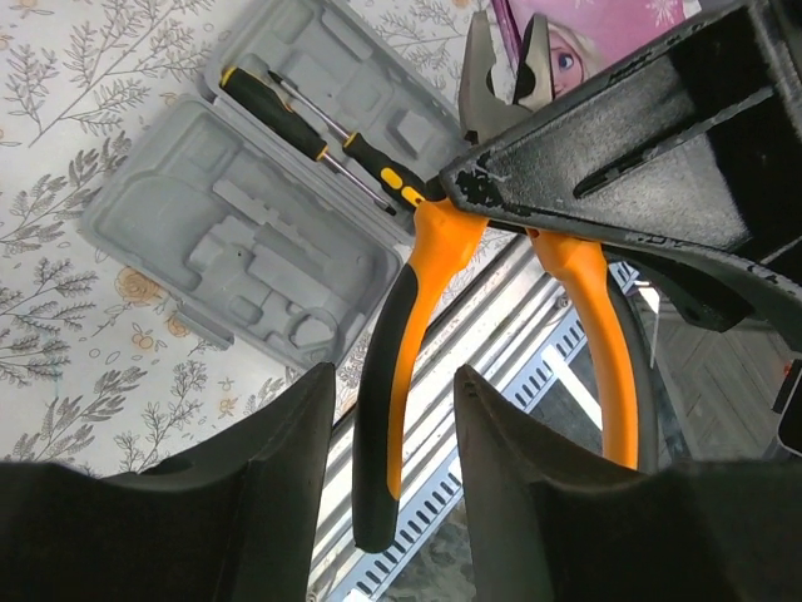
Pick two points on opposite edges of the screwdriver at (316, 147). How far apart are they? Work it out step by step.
Actual span ≈ 15.9 cm
Edge pixels: (225, 71), (395, 213)
Span in the image = √((395 − 225)² + (213 − 71)²) = 222 px
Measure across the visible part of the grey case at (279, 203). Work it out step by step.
Actual span ≈ 26.2 cm
Edge pixels: (182, 322), (400, 58)
Span in the image = √((400 − 182)² + (322 − 58)²) = 342 px
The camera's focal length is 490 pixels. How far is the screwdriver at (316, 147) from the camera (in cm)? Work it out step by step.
Depth = focal length × actual span ÷ span in the image = 490 × 15.9 ÷ 222 = 35.1 cm
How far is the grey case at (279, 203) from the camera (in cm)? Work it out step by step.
Depth = focal length × actual span ÷ span in the image = 490 × 26.2 ÷ 342 = 37.5 cm
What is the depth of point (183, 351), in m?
0.351
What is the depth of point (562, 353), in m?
0.488
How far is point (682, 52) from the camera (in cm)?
11.9
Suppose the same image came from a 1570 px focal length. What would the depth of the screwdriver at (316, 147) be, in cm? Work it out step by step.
Depth = focal length × actual span ÷ span in the image = 1570 × 15.9 ÷ 222 = 112.4 cm
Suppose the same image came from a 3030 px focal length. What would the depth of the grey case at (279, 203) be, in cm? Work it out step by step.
Depth = focal length × actual span ÷ span in the image = 3030 × 26.2 ÷ 342 = 232.1 cm
